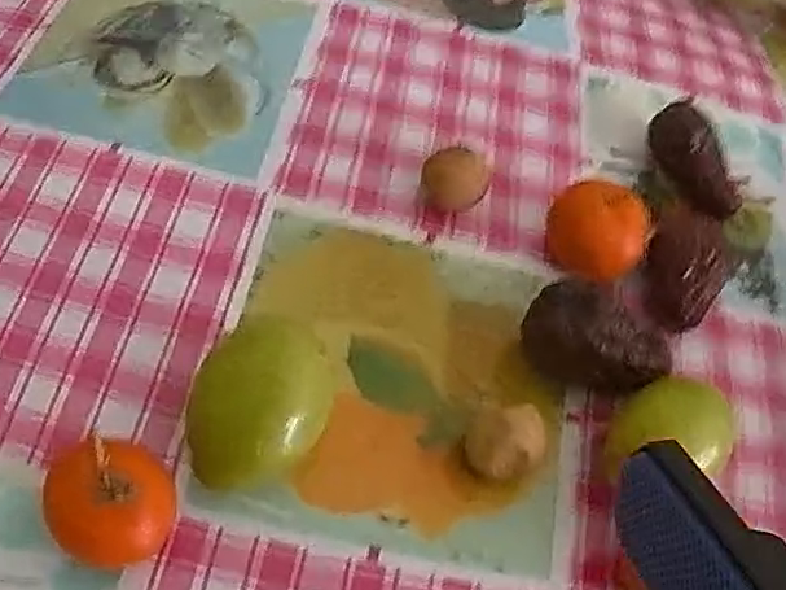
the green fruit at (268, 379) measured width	3.8 cm
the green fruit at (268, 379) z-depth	21.0 cm
